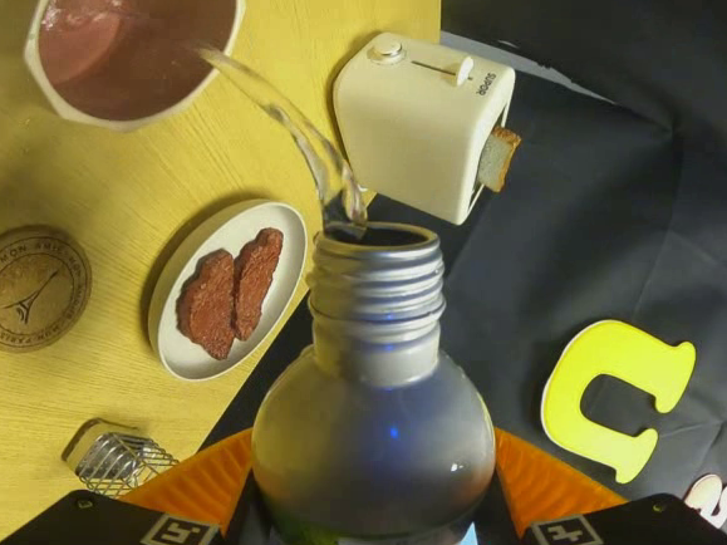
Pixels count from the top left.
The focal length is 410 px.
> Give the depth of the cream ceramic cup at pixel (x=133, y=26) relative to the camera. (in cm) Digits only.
13.6
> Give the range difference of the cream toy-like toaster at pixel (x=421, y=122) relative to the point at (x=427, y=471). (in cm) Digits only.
25.4
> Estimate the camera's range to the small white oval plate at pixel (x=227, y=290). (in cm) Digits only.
36.3
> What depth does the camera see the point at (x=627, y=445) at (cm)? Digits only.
58.3
